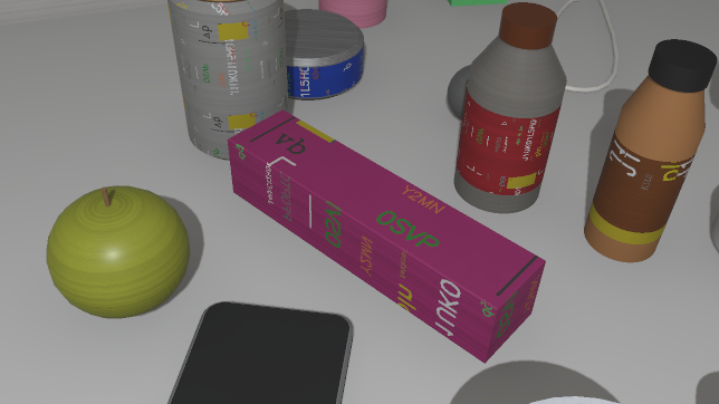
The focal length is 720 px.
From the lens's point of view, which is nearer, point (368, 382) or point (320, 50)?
point (368, 382)

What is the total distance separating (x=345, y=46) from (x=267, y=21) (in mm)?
116

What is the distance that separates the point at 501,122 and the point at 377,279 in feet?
0.369

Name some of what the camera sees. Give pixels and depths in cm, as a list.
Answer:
- bottle (651, 153): 36.5 cm

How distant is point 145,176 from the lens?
1.516 ft

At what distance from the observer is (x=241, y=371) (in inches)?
13.51

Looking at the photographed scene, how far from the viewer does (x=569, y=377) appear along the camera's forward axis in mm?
353

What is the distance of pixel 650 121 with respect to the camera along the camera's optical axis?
358 mm

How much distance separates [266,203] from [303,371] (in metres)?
0.121

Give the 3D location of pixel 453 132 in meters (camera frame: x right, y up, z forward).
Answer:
(0.067, 0.050, 0.509)

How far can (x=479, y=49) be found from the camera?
60.0cm

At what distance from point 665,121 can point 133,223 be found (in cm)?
26.5

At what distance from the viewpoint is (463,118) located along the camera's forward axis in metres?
0.430

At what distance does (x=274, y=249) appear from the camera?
1.366ft

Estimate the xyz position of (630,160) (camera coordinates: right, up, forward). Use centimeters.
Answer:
(14.3, 2.2, 37.5)

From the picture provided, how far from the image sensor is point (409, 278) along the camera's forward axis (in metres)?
0.367
